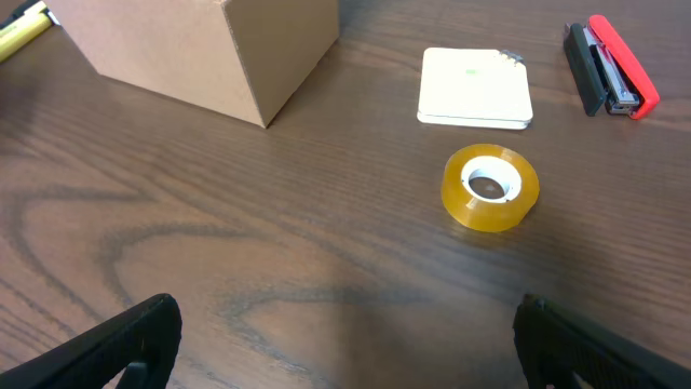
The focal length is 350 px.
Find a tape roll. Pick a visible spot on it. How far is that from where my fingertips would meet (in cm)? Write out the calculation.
Where the fingertips would meet: pixel (341, 321), depth ~ 9.5 cm
Tape roll: pixel (488, 214), depth ~ 20.3 cm
Ahead = object depth - fingertip depth = 20.3 - 9.5 = 10.8 cm
Right of the fingertips ~ 8.5 cm
Down from the fingertips ~ -2.2 cm
Distance = sqrt(ahead**2 + right**2 + down**2) = sqrt(10.8**2 + 8.5**2 + (-2.2)**2) = 13.9 cm
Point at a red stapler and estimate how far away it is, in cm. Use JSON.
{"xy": [612, 80], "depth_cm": 25.4}
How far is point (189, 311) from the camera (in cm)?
19.9
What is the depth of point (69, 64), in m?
0.341
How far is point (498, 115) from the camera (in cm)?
25.0
